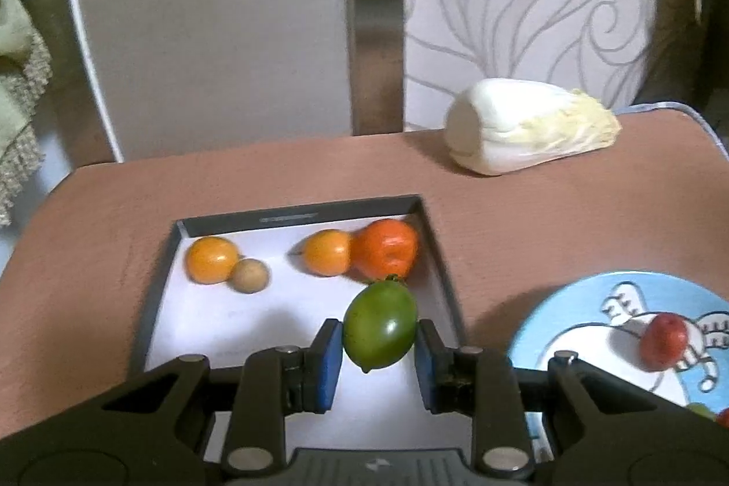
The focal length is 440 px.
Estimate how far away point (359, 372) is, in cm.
23.4
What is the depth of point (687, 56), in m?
0.495
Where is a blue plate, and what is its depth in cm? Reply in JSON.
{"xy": [600, 316], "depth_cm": 24.0}
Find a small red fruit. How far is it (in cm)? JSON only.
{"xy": [664, 340], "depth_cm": 20.5}
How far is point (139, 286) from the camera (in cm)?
28.3
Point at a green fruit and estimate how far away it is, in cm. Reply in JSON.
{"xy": [381, 319], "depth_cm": 14.6}
